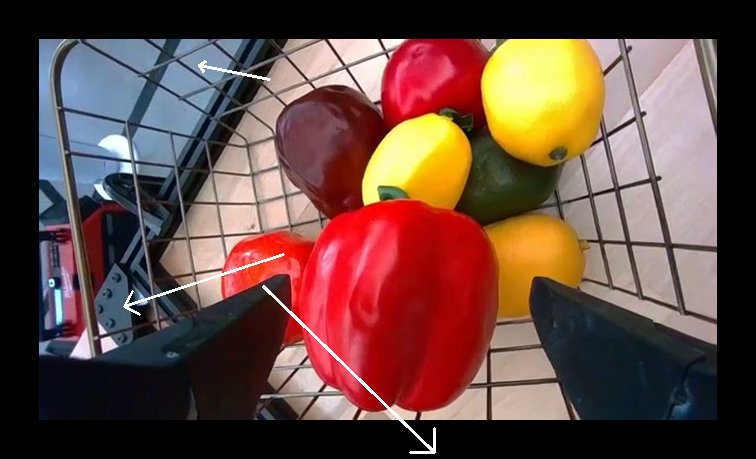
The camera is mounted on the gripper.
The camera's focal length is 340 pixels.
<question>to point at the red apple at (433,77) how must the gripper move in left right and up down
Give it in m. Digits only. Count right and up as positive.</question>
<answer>[0.017, 0.071]</answer>
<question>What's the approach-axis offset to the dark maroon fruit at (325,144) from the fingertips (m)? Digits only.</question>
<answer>0.102</answer>
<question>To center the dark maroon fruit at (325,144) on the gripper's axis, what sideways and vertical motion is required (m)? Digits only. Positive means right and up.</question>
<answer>[-0.042, 0.036]</answer>
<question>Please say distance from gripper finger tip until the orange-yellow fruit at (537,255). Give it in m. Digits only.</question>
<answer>0.093</answer>
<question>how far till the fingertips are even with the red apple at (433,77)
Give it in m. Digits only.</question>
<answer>0.097</answer>
